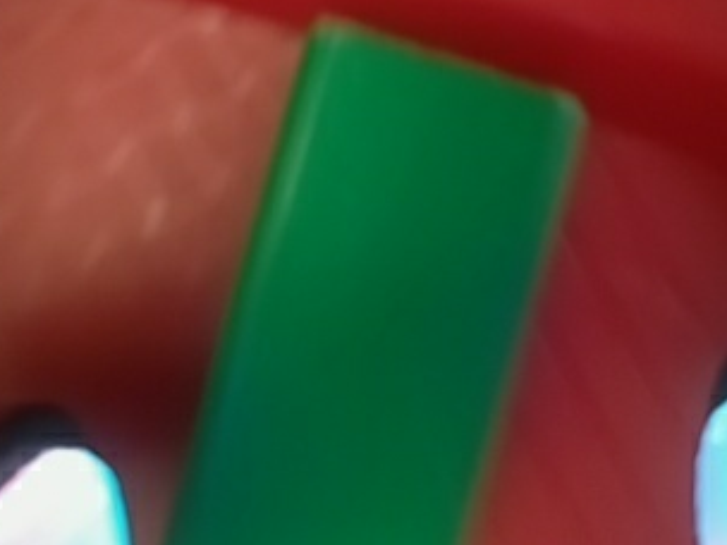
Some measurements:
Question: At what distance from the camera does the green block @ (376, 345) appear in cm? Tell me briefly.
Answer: That's 8.3 centimetres.

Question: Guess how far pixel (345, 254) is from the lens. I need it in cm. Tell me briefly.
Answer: 8.2 centimetres or so.

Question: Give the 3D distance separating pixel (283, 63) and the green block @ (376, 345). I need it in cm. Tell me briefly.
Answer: My estimate is 3.6 centimetres.

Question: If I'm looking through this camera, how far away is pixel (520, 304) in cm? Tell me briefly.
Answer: It's 8.2 centimetres away.

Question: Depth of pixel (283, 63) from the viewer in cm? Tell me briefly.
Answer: 9.4 centimetres or so.

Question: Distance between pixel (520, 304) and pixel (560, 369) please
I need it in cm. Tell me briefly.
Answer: It's about 2.1 centimetres.

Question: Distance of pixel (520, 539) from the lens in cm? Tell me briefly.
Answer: Approximately 10.1 centimetres.

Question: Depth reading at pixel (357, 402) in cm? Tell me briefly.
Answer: 8.3 centimetres.

